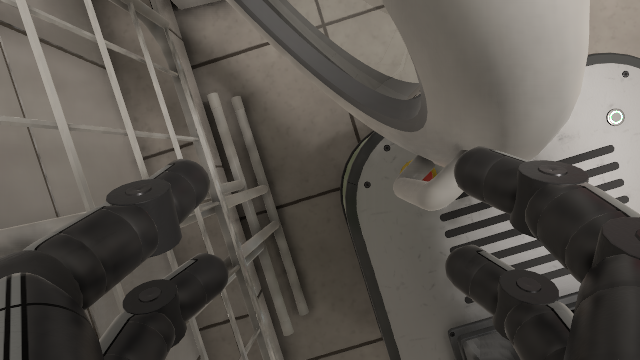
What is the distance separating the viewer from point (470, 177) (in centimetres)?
11.6

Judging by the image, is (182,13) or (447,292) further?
(182,13)

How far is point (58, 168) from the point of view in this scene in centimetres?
45.3

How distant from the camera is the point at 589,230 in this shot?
0.258ft

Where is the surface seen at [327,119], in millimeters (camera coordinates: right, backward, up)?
(14, -744, 115)

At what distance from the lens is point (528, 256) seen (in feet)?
1.63

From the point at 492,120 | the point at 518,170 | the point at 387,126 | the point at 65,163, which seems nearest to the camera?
the point at 518,170

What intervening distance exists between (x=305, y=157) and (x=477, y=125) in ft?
1.94

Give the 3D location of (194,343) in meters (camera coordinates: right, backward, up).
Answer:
(-0.208, -0.649, -0.271)

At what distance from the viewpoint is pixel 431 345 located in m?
0.50

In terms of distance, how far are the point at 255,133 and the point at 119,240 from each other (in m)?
0.67

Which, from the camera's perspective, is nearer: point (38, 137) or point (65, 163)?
point (38, 137)

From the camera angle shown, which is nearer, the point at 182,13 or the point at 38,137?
the point at 38,137

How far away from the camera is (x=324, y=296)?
2.486 ft

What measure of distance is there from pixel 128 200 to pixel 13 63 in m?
0.46

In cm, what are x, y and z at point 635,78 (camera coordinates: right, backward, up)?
(39.0, -48.5, 12.5)

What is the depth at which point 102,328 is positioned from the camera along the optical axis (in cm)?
44.4

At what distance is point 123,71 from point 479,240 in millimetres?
606

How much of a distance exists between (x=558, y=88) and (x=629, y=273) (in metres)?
0.09

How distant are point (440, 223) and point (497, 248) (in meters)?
0.08

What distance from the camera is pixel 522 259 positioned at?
0.50m

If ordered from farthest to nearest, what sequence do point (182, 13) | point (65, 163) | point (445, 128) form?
point (182, 13) > point (65, 163) > point (445, 128)

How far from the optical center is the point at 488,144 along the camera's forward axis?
0.18 meters
